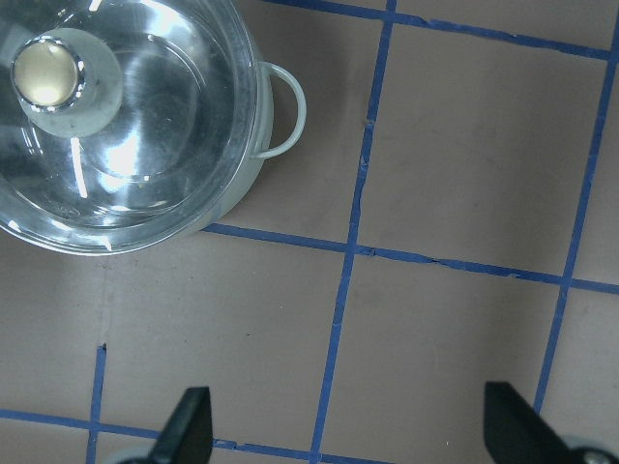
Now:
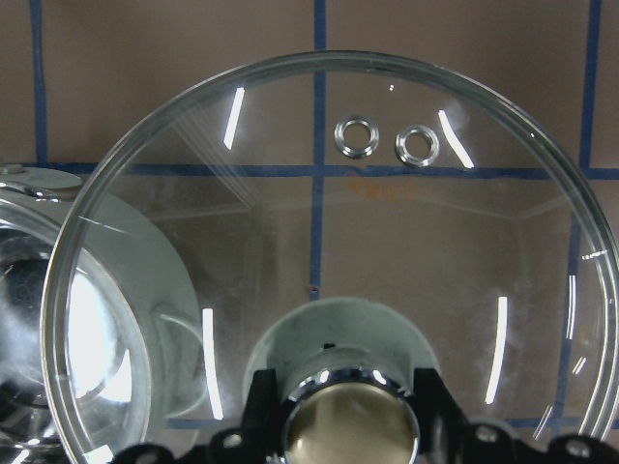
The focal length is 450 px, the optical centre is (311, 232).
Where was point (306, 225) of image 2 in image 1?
[372, 64]
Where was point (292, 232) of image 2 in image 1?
[359, 68]
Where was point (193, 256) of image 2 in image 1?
hidden
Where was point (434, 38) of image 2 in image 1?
out of view
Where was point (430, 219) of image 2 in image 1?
[480, 76]
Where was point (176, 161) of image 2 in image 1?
out of view
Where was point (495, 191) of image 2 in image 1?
[539, 60]
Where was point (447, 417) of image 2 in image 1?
on the gripper
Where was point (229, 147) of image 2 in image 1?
out of view
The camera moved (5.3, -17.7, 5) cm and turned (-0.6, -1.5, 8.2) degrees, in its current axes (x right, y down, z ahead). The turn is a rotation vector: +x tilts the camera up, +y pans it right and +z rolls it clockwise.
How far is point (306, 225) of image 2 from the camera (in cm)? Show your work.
In image 1: (372, 64)
Lens distortion: small
Corrected for the turn = (372, 64) rotated by (0.6, 1.5, -8.2) degrees = (359, 50)
Parallax in y = 50 − 225 = -175 px
Pixels from centre = 50 − 232 = -182 px
Depth = (focal length × move down − pixels from centre × move ahead) ÷ parallax = (450 × (-17.7) − (-182) × 5) ÷ (-175) = (-7965 − (-910)) ÷ (-175) = -7055 ÷ (-175) = 40.3 cm
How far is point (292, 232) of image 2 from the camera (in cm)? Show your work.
In image 1: (359, 68)
Lens distortion: small
Corrected for the turn = (359, 68) rotated by (0.6, 1.5, -8.2) degrees = (347, 56)
Parallax in y = 56 − 232 = -176 px
Pixels from centre = 56 − 232 = -176 px
Depth = (focal length × move down − pixels from centre × move ahead) ÷ parallax = (450 × (-17.7) − (-176) × 5) ÷ (-176) = (-7965 − (-880)) ÷ (-176) = -7085 ÷ (-176) = 40.3 cm
